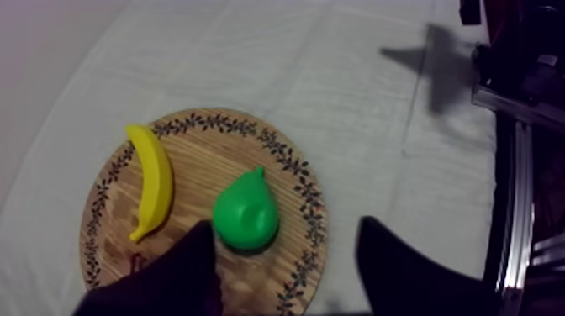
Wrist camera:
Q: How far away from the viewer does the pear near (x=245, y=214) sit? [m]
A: Looks like 0.316 m.
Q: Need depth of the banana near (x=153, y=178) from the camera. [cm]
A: Depth: 36.9 cm.
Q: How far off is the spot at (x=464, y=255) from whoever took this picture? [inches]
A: The spot at (x=464, y=255) sits about 12.5 in away.
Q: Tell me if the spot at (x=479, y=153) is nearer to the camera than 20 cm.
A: No
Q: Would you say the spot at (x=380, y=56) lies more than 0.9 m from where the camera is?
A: No
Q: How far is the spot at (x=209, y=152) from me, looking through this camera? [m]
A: The camera is 0.415 m from the spot at (x=209, y=152).
